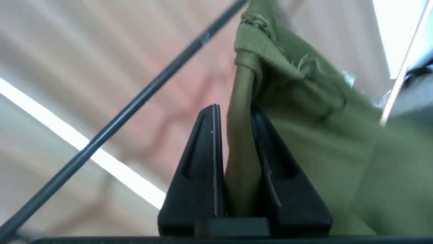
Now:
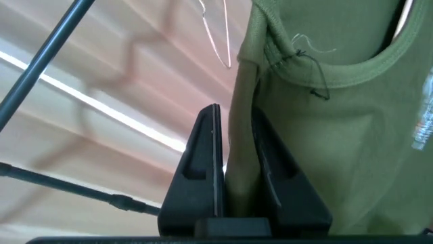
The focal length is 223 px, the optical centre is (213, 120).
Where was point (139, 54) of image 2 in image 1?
[169, 134]
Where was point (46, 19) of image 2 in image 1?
[99, 99]
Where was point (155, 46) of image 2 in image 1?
[184, 126]
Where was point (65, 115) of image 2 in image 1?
[90, 183]
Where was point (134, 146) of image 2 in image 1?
[146, 219]
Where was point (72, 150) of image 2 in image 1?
[87, 219]
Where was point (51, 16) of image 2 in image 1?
[104, 97]
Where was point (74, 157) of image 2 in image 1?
[87, 227]
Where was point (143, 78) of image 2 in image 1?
[169, 153]
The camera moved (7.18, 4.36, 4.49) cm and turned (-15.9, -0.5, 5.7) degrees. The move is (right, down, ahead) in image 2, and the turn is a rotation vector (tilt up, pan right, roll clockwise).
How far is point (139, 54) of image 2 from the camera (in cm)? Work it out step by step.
In image 1: (169, 134)
Lens distortion: small
Corrected for the turn = (169, 134) rotated by (15.9, 0.5, -5.7) degrees = (169, 76)
Parallax in x = 169 − 139 = 30 px
Pixels from centre = 169 − 213 = -44 px
Depth = (focal length × move right − pixels from centre × move ahead) ÷ parallax = (223 × 7.18 − (-44) × 4.49) ÷ 30 = (1601.14 − (-197.56)) ÷ 30 = 1798.7 ÷ 30 = 60.0 cm
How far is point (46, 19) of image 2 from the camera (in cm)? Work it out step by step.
In image 1: (99, 99)
Lens distortion: small
Corrected for the turn = (99, 99) rotated by (15.9, 0.5, -5.7) degrees = (90, 46)
Parallax in x = 90 − 46 = 44 px
Pixels from centre = 90 − 213 = -123 px
Depth = (focal length × move right − pixels from centre × move ahead) ÷ parallax = (223 × 7.18 − (-123) × 4.49) ÷ 44 = (1601.14 − (-552.27)) ÷ 44 = 2153.41 ÷ 44 = 48.9 cm
